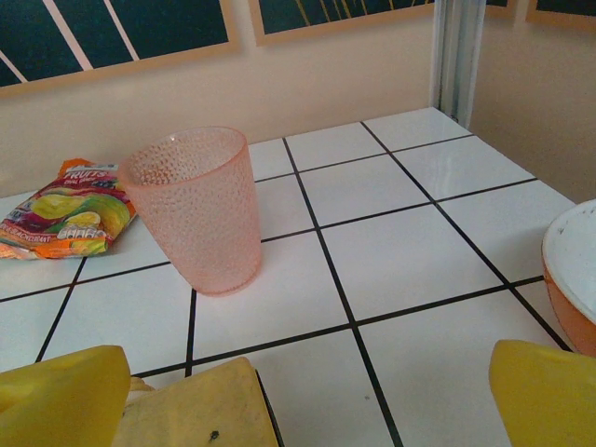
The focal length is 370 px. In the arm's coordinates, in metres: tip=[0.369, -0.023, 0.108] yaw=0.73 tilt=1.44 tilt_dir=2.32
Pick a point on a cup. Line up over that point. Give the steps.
Cup: pixel (196, 209)
Going straight down, the gripper lands: below the image
Gap right in the image ≈ -0.060 m
Gap up in the image ≈ 0.114 m
Image right, in the arm's axes = (cos(yaw), sin(yaw)) = (cos(0.73), sin(0.73)) = (0.745, 0.667)
Image up, in the arm's axes = (-sin(yaw), cos(yaw)) = (-0.667, 0.745)
Move = gap right × image right + gap up × image up = -0.060 × (0.745, 0.667) + 0.114 × (-0.667, 0.745) = (-0.121, 0.045) m
New position = tip + move = (0.369, -0.023) + (-0.121, 0.045) = (0.248, 0.022) m
Length of the move = √((-0.121)² + 0.045²) = 0.129 m
Already lined up (within 0.02 m)? 0.129 ≥ 0.02, so no
